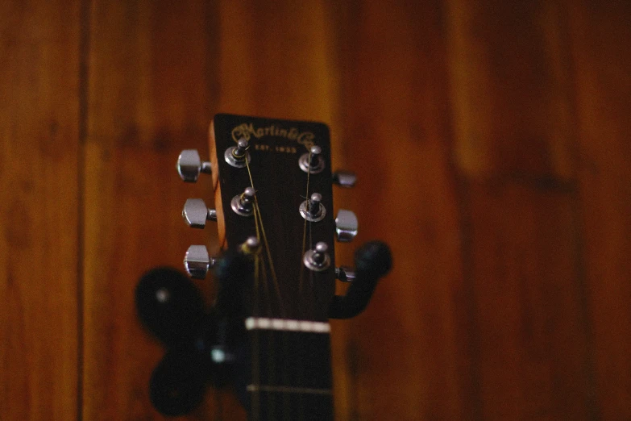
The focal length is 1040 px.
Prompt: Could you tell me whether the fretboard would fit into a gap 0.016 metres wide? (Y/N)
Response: N

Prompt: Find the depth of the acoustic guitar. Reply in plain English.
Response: The distance between the lens and the acoustic guitar is 0.547 metres.

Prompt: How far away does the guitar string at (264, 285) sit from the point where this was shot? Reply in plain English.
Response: The camera is separated from the guitar string at (264, 285) by 0.545 metres.

